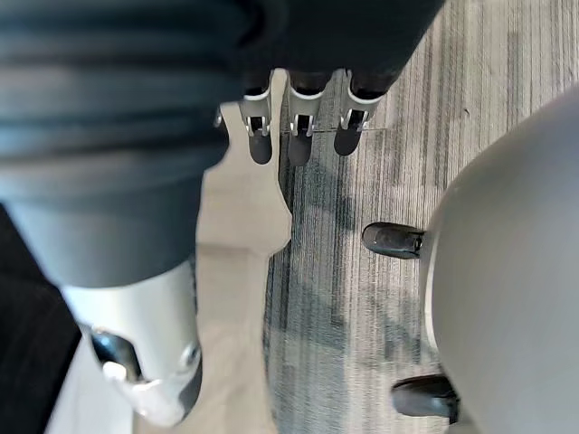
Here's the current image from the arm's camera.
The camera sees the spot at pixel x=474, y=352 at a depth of 12 centimetres.
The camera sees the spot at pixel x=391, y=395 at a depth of 56 centimetres.
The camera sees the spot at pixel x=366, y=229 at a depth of 43 centimetres.
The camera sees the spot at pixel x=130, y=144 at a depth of 5 centimetres.
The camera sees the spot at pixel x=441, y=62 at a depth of 59 centimetres.
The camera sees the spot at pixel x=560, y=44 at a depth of 54 centimetres.
